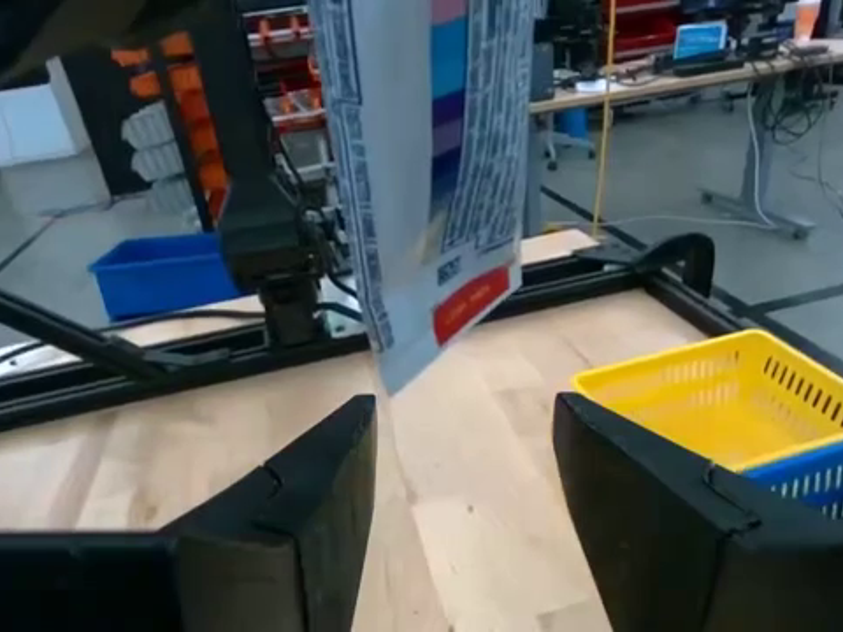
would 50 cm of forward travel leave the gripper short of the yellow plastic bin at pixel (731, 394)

No

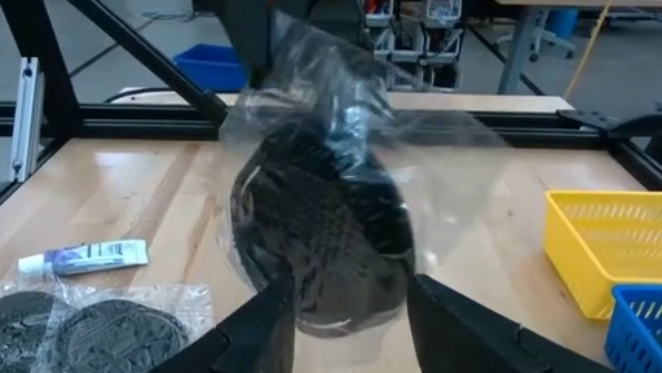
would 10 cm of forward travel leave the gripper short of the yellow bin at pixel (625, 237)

Yes

